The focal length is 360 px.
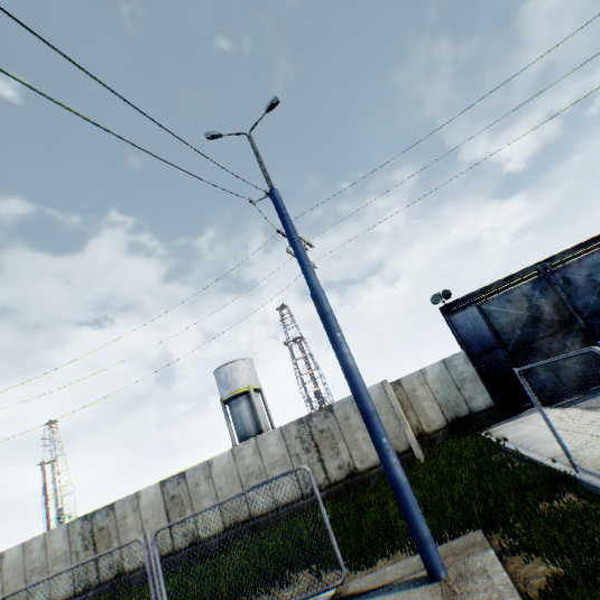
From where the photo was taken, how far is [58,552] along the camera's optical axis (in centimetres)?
1743

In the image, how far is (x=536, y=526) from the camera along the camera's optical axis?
567cm

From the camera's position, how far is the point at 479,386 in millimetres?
17155

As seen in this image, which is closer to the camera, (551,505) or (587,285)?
(551,505)

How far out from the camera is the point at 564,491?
6805mm

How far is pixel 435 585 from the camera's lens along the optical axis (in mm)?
5307

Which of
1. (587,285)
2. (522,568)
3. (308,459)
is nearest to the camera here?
(522,568)

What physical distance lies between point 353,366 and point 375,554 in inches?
177

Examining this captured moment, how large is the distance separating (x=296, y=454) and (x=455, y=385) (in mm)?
8413

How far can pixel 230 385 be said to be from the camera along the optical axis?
3585cm

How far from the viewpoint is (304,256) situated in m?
7.52

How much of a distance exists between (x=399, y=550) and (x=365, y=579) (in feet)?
4.84

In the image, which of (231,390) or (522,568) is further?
(231,390)

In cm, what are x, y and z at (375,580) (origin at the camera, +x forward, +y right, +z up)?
(641, 134, -492)

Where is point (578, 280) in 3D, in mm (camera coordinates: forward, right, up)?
(17155, 13993, 943)

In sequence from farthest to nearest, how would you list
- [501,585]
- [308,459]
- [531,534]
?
1. [308,459]
2. [531,534]
3. [501,585]

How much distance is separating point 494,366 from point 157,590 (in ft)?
52.2

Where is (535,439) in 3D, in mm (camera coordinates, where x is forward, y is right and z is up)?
(10753, 7259, -4279)

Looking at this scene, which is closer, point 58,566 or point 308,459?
point 308,459

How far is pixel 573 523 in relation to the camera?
5.22 metres

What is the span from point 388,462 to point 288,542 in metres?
6.90

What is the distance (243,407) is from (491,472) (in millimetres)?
29016

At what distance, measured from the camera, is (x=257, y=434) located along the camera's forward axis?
1360 inches
